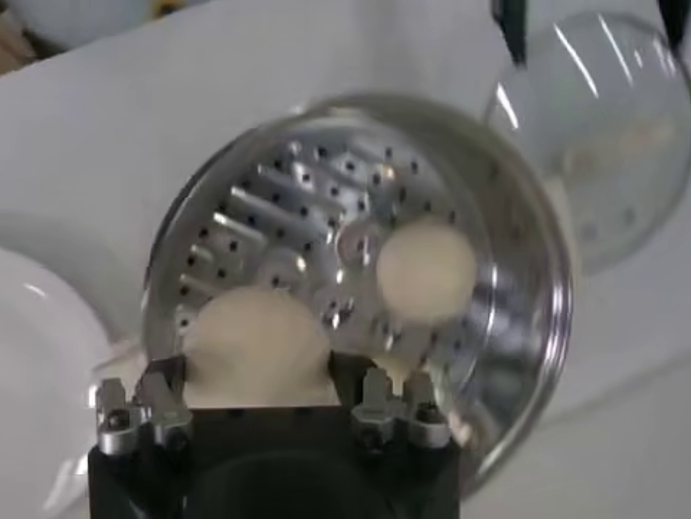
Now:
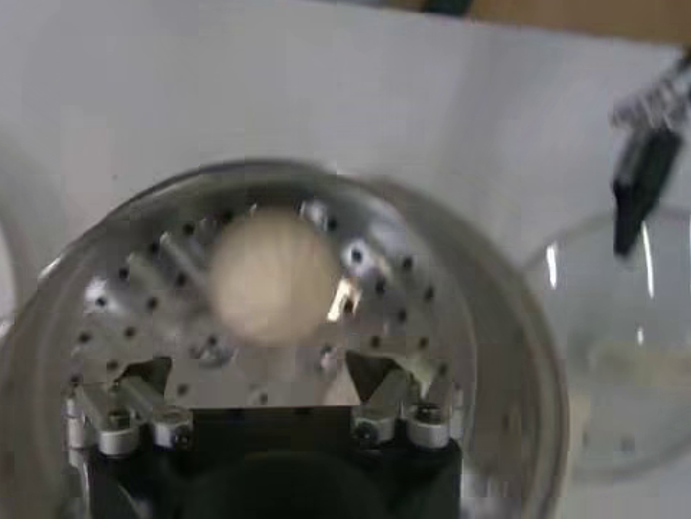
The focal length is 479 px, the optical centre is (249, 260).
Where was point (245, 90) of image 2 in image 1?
[207, 107]
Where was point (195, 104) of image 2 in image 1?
[169, 134]
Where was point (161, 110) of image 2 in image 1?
[144, 148]
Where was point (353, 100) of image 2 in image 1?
[300, 85]
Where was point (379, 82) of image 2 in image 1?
[317, 63]
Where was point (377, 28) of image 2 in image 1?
[300, 18]
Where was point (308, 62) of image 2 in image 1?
[252, 66]
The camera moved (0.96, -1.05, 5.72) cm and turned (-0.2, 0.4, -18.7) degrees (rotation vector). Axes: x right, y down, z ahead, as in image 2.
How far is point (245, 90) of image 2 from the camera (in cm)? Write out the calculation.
In image 1: (207, 107)
Lens distortion: small
Without the rotation = (207, 107) rotated by (0.2, -0.4, 18.7) degrees = (255, 99)
Disparity in x = 255 - 245 = 10 px
Pixels from centre = 255 - 249 = 6 px
Depth = (focal length * move right - pixels from centre * move ahead) / disparity = (479 * 0.96 - 6 * 5.72) / 10 = (459.84 - 34.32) / 10 = 425.52 / 10 = 42.6 cm
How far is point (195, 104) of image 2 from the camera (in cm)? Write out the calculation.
In image 1: (169, 134)
Lens distortion: small
Without the rotation = (169, 134) rotated by (0.2, -0.4, 18.7) degrees = (211, 113)
Disparity in x = 211 - 195 = 16 px
Pixels from centre = 211 - 249 = -38 px
Depth = (focal length * move right - pixels from centre * move ahead) / disparity = (479 * 0.96 - (-38) * 5.72) / 16 = (459.84 - (-217.36)) / 16 = 677.2 / 16 = 42.3 cm
